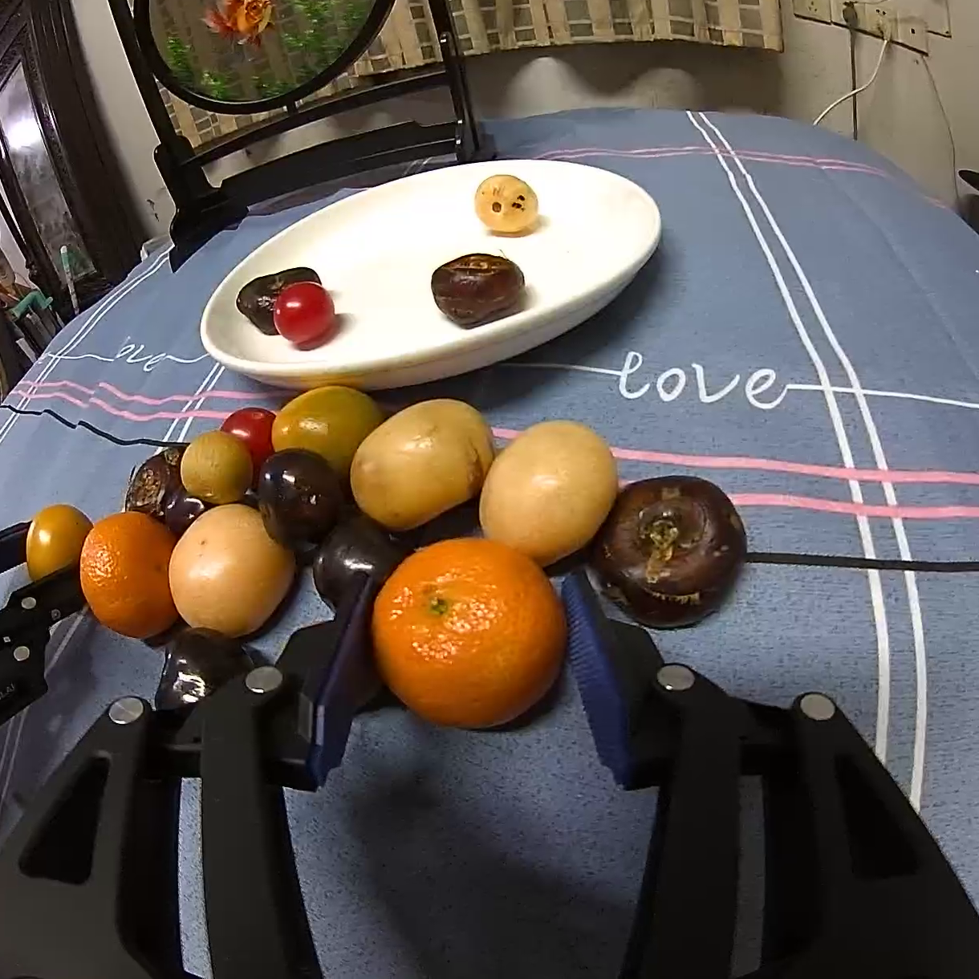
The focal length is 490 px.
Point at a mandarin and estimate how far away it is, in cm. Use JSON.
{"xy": [468, 618], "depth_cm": 9.8}
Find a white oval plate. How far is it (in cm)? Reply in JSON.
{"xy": [374, 245], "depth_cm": 31.6}
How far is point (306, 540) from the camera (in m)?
0.141
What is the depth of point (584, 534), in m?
0.121
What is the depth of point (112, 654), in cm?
14.6
